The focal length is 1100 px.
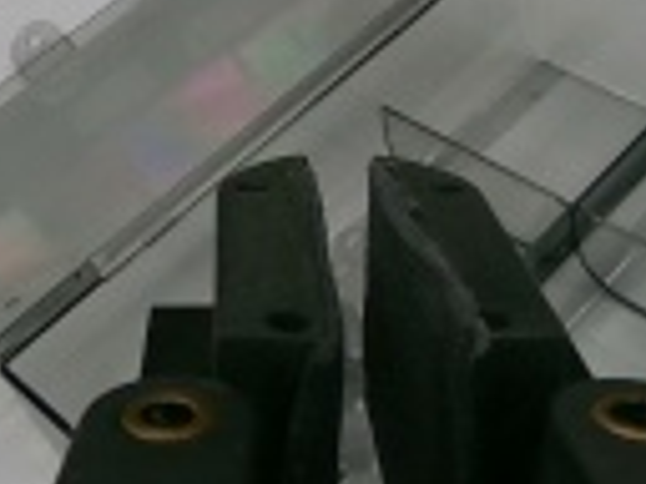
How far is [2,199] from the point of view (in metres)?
0.322

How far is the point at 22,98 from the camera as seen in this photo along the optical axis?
1.143ft

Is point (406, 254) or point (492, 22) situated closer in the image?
point (406, 254)

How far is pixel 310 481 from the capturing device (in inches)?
3.35

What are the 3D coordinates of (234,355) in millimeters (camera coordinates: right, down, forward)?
(-7, 9, 84)

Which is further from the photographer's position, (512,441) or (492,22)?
(492,22)

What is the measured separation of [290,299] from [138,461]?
0.077 feet

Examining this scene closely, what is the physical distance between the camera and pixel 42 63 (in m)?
0.356

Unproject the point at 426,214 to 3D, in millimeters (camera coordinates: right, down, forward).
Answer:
(9, -2, 100)

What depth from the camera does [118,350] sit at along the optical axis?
0.914 feet

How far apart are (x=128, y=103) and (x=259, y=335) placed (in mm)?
267

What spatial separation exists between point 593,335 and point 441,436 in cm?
18.4

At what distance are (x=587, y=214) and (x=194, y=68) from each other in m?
0.144

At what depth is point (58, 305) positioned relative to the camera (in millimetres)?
239

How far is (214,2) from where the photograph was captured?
365 millimetres

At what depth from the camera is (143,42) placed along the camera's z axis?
358 millimetres
